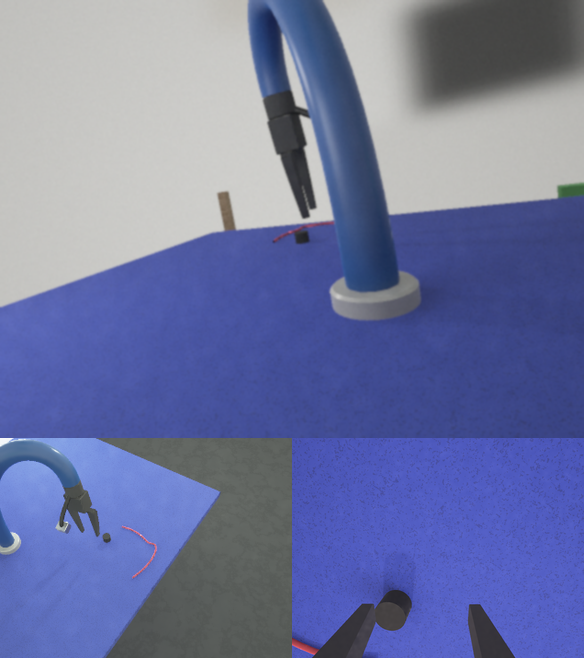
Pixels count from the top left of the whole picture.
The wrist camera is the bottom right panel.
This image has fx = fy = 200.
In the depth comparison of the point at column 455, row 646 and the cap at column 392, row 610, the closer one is the cap at column 392, row 610.
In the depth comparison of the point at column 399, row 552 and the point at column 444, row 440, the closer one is the point at column 444, row 440.
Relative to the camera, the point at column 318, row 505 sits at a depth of 18.4 centimeters.
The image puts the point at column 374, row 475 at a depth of 17.0 centimeters.
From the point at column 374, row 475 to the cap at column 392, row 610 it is 11.6 centimeters.
